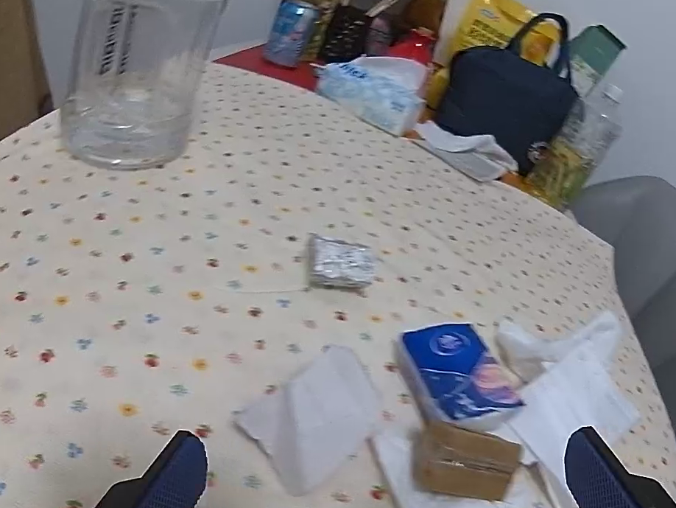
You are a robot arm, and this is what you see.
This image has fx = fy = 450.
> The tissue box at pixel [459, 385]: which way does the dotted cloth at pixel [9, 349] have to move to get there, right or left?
Right.
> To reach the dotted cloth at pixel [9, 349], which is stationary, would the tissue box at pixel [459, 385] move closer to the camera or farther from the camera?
Closer.
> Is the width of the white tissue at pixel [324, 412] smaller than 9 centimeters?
Yes.
